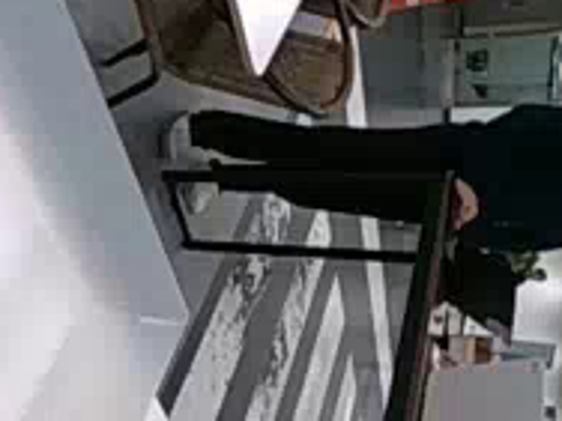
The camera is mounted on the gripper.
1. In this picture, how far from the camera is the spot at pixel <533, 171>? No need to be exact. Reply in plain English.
The camera's distance to the spot at pixel <533, 171> comes out to 1.9m.
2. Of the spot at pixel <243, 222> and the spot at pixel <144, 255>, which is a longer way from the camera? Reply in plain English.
Looking at the spot at pixel <243, 222> and the spot at pixel <144, 255>, the one further back is the spot at pixel <243, 222>.
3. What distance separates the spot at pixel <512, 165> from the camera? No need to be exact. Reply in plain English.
Looking through the camera, the spot at pixel <512, 165> is about 1.9m away.
